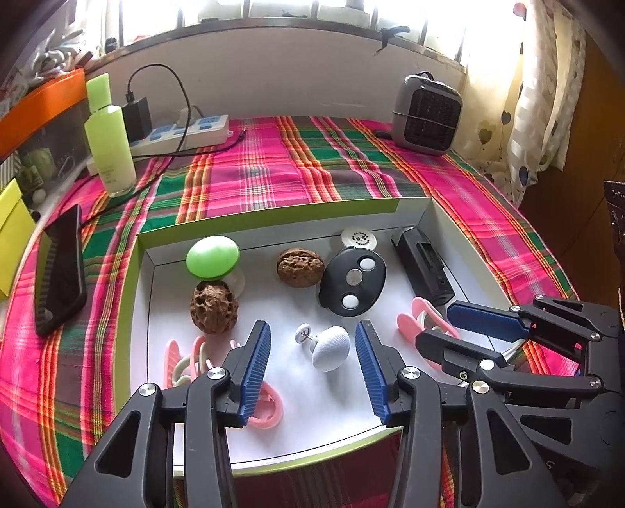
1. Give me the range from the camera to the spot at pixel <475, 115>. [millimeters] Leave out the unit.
444
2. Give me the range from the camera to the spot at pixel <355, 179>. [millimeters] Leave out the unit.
250
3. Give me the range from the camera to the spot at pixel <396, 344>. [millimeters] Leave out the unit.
140
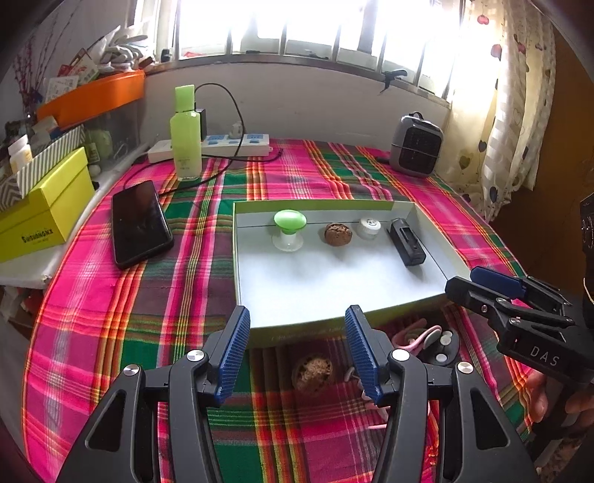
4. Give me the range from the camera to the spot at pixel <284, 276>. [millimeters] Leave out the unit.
212
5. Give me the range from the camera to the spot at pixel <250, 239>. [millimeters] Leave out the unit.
242
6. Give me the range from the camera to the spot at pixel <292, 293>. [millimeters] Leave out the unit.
201
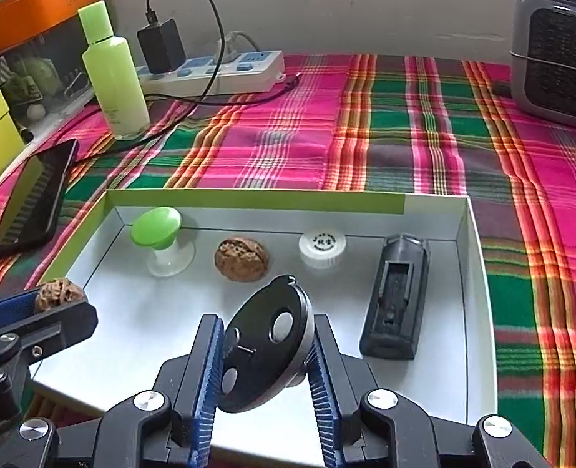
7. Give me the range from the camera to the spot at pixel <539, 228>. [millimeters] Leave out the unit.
216
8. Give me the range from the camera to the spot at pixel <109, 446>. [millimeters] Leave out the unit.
60
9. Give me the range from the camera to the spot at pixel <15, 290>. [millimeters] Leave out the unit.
242
